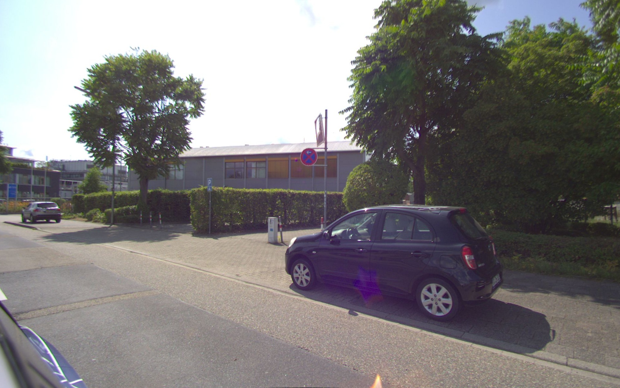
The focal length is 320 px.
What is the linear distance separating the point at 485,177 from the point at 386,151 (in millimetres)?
3038

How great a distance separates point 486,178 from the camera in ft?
30.6

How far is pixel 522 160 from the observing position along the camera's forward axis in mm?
8080

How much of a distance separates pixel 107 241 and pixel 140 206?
7662 millimetres

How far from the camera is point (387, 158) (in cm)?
1149

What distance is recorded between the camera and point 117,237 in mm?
17080

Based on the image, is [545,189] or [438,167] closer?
[545,189]

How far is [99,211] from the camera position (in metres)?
28.8

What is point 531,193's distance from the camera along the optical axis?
926 centimetres

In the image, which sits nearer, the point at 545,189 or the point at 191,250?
the point at 545,189

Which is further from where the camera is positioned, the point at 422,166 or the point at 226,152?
the point at 226,152

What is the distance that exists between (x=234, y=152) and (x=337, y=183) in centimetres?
1401

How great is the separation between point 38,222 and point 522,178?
29893 mm

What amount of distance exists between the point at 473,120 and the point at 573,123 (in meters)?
2.51

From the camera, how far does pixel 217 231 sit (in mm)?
15681

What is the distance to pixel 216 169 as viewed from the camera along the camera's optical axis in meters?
38.8

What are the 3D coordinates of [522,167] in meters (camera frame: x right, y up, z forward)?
(6.10, 0.68, 9.06)

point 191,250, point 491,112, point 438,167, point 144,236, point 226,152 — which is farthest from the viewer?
point 226,152

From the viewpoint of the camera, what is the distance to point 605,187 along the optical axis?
8103 millimetres

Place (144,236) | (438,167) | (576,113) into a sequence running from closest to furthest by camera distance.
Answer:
1. (576,113)
2. (438,167)
3. (144,236)

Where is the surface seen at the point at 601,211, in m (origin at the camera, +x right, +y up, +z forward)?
(7.44, -0.46, 8.08)

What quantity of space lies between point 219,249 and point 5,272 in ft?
18.8

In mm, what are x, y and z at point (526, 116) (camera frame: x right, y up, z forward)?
(5788, 1943, 8436)
